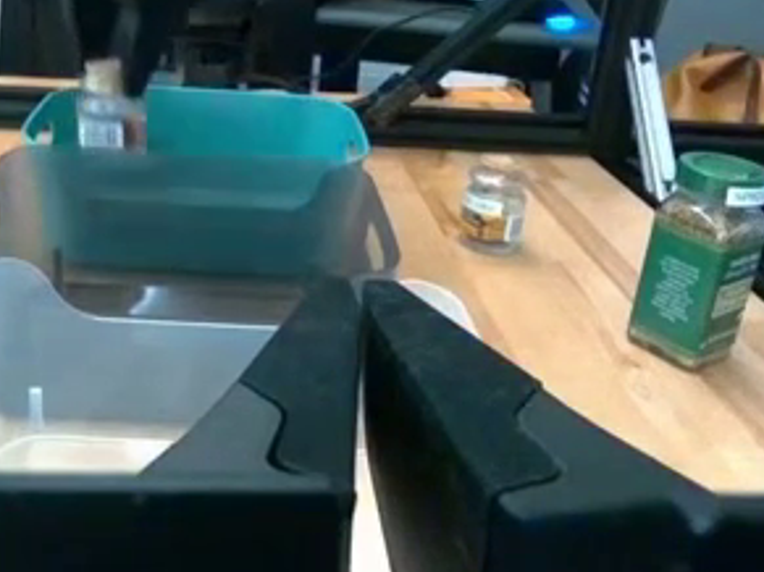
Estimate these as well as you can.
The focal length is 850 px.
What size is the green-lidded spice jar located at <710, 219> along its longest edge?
Approximately 111 mm
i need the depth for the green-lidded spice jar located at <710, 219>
Approximately 429 mm
